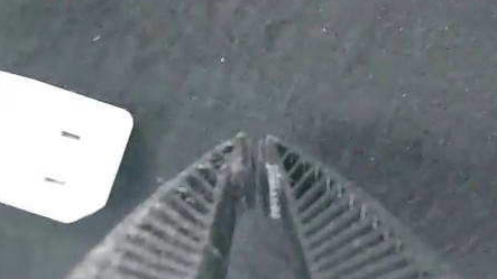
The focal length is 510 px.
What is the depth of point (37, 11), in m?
0.146
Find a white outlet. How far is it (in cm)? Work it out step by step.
Pixel: (22, 152)
Edge pixels: (3, 202), (42, 82)
Span in the image = √((42 - 3)² + (202 - 82)²) = 126 px
Real span ≈ 3.2 cm
Depth = focal length · real span / span in the image = 510 · 3.2 / 126 = 13.0 cm
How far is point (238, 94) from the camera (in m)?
0.146
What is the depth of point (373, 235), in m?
0.094
